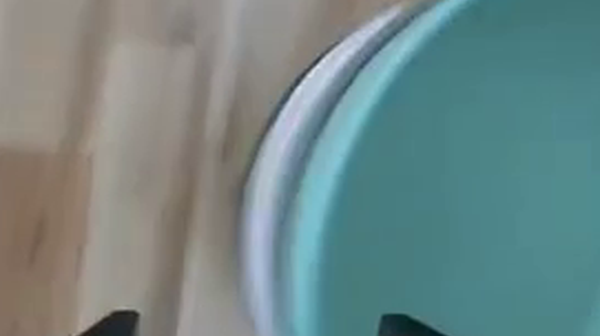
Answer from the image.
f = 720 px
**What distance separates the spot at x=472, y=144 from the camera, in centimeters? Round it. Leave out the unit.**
20

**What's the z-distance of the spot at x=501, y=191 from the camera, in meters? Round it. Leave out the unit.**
0.21

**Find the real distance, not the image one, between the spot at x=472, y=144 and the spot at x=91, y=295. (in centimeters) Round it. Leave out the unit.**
17

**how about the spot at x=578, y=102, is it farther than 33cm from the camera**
Nope

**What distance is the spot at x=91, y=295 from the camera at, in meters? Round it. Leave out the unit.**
0.29

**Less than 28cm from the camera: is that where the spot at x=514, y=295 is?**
Yep

